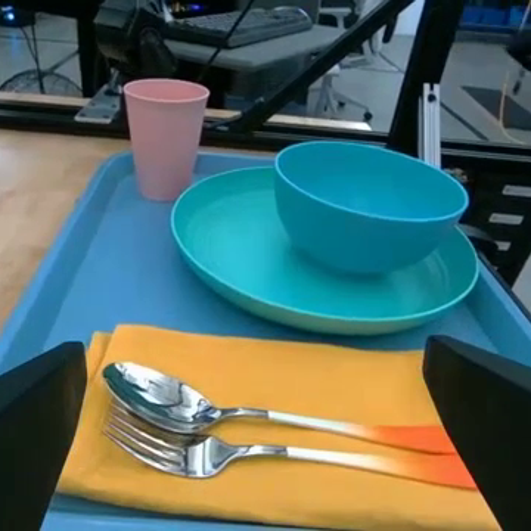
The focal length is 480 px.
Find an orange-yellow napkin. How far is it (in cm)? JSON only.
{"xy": [319, 381], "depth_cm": 29.7}
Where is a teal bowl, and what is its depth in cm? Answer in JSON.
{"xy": [388, 198], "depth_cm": 44.1}
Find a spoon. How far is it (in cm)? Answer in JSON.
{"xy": [149, 391], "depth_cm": 26.5}
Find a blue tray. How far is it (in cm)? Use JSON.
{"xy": [112, 279], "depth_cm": 39.0}
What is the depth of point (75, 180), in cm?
54.5
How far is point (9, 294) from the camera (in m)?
0.369
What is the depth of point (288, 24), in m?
1.113
